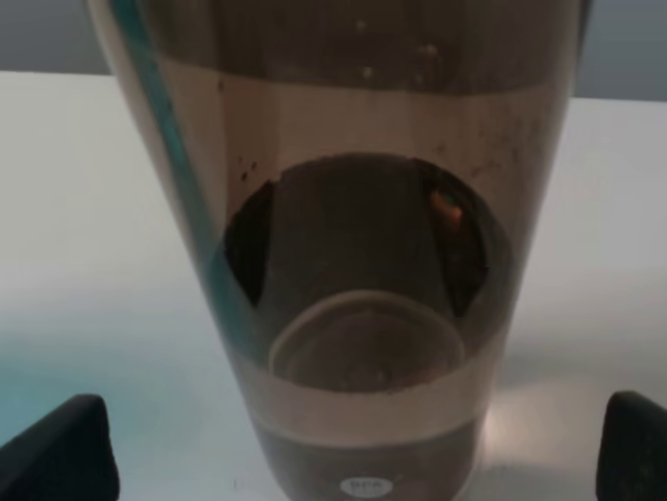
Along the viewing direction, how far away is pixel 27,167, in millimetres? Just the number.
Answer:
280
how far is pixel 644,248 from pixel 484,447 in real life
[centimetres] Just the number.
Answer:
10.2
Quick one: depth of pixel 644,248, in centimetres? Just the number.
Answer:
23.2
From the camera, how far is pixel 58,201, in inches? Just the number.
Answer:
10.4
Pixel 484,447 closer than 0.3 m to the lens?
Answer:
yep
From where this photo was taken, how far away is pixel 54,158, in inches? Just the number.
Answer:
11.2
